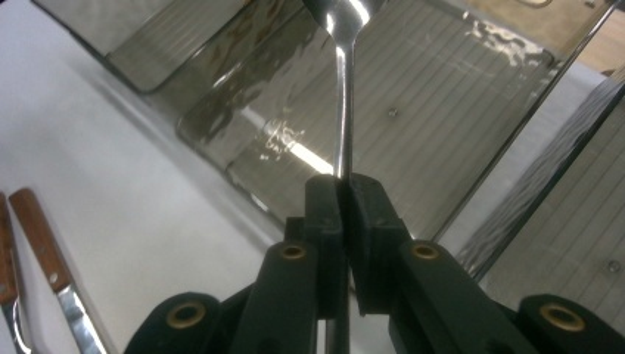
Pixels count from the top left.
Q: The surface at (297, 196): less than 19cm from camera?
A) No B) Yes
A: A
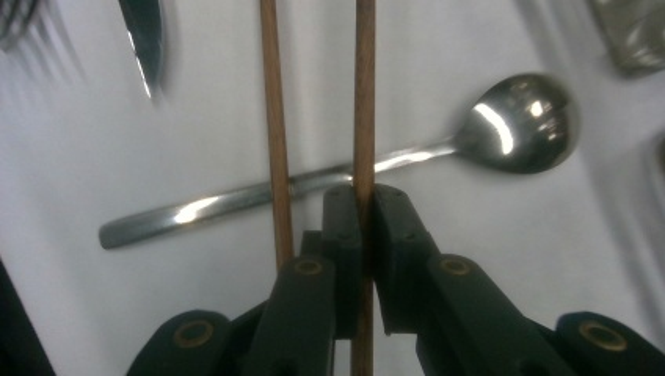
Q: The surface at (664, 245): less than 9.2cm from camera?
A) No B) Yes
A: A
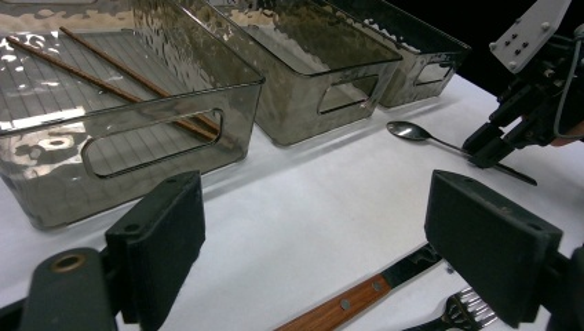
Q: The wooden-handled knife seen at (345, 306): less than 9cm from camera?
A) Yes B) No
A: B
